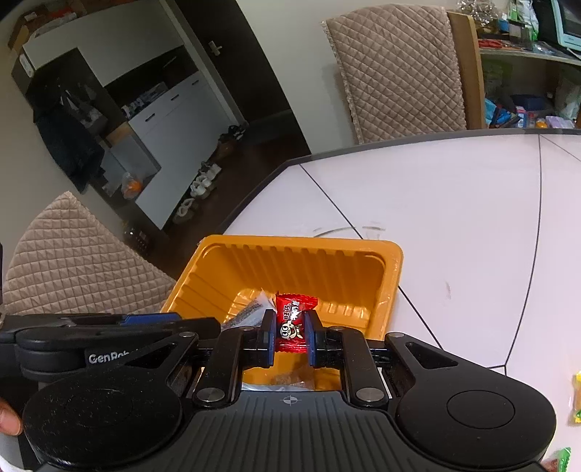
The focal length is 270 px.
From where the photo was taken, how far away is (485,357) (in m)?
0.168

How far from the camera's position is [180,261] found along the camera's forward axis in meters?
1.750

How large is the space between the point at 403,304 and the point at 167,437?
23.1cm

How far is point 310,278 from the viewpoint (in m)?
0.250

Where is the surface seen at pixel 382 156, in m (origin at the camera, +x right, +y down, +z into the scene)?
(0.139, -0.144, 0.378)

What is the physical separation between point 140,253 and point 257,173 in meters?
1.132

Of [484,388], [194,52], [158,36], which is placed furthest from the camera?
[194,52]

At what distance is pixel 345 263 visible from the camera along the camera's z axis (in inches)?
8.61

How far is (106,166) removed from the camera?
1.700 meters

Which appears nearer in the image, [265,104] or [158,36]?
[158,36]

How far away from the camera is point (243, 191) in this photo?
6.408 feet

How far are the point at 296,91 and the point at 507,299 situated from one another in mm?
1214

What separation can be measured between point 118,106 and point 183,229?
111.8 centimetres

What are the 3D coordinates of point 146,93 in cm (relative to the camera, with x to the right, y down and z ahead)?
(-127.3, -138.9, 184.6)

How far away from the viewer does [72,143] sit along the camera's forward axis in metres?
1.306

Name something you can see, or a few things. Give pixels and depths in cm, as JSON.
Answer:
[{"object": "red candy", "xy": [292, 321], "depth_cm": 13.9}]

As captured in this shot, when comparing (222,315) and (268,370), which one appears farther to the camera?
(222,315)

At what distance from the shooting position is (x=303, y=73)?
1013mm
